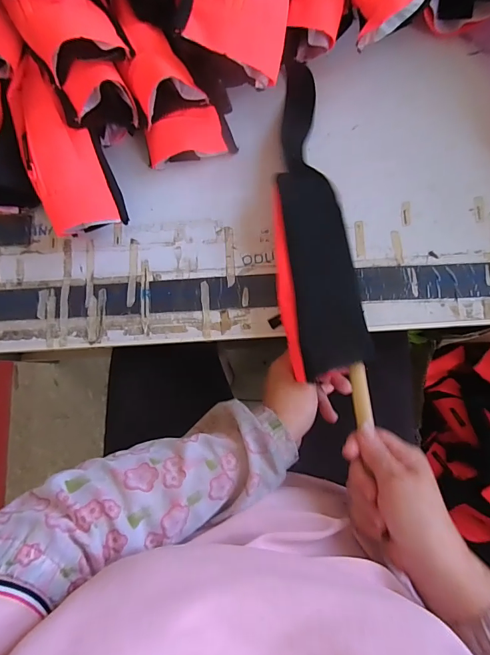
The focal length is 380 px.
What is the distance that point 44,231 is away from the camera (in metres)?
0.474

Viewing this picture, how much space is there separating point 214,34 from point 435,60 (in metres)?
0.273

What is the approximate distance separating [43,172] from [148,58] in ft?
0.536

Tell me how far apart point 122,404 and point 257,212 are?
1.025 feet

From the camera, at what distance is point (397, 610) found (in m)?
0.240

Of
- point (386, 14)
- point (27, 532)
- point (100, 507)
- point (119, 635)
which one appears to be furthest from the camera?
point (386, 14)

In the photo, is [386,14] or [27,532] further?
[386,14]

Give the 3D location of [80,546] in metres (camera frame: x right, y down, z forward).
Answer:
(-0.117, 0.155, 0.284)

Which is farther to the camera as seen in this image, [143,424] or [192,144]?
[143,424]

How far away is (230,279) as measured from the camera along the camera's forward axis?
0.441 meters

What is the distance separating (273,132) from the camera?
0.453 m

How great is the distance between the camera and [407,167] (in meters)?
0.430

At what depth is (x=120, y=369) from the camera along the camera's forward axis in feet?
1.744

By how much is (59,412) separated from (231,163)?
0.984 metres

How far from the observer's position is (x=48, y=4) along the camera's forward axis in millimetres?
332

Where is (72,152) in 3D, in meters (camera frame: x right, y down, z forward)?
(-0.189, -0.193, 0.410)

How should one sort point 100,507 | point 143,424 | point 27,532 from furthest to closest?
point 143,424, point 100,507, point 27,532

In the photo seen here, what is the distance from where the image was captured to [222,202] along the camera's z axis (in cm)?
45.5

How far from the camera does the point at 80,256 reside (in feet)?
1.523

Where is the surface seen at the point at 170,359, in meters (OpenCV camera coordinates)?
(-0.109, 0.046, 0.568)

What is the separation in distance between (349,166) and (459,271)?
0.574 feet

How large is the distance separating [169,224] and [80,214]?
0.099 metres

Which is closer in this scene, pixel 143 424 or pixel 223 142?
pixel 223 142
